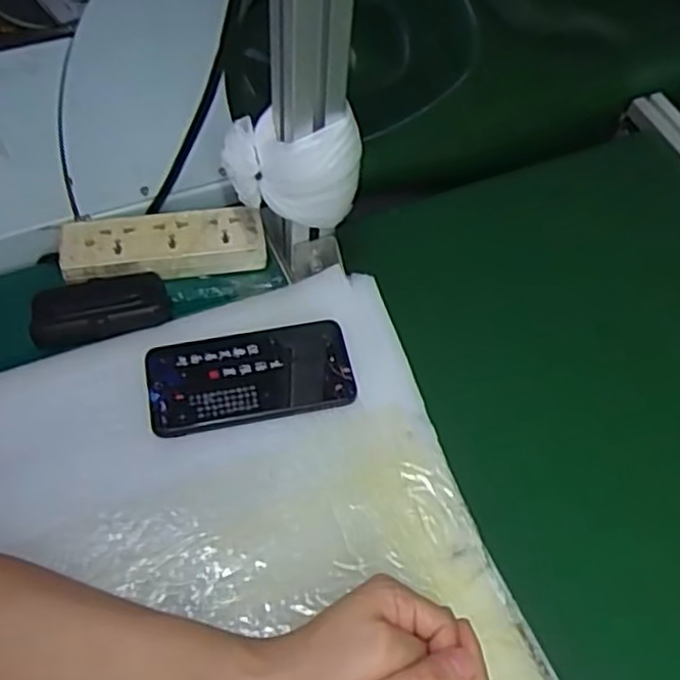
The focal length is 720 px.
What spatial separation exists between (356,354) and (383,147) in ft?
0.880

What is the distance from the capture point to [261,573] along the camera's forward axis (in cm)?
49.3

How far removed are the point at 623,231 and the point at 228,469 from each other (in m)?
0.452

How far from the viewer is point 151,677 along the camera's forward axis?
398mm

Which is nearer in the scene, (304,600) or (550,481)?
(304,600)

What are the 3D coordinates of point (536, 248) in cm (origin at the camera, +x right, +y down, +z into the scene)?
(19.8, -9.2, 72.3)

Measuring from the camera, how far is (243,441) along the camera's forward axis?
546 millimetres

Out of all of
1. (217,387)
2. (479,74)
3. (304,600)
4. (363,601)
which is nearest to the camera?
(363,601)

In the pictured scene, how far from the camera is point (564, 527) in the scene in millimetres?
790

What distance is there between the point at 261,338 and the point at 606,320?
0.373 meters

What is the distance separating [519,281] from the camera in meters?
0.740

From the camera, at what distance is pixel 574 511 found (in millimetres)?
787

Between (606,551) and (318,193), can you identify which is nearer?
(318,193)

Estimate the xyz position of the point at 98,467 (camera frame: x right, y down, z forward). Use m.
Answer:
(-0.178, 0.094, 0.529)

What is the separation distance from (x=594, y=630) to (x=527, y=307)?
1.141 ft

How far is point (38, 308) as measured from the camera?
1.910 feet

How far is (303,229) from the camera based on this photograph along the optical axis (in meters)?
0.591

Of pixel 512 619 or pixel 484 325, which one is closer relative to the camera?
pixel 512 619

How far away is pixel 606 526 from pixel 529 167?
392 mm

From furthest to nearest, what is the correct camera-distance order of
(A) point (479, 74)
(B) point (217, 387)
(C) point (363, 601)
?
(A) point (479, 74) > (B) point (217, 387) > (C) point (363, 601)

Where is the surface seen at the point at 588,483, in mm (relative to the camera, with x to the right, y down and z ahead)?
(269, 155, 780)

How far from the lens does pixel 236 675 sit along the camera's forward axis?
1.293 feet

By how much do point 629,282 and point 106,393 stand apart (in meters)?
0.510
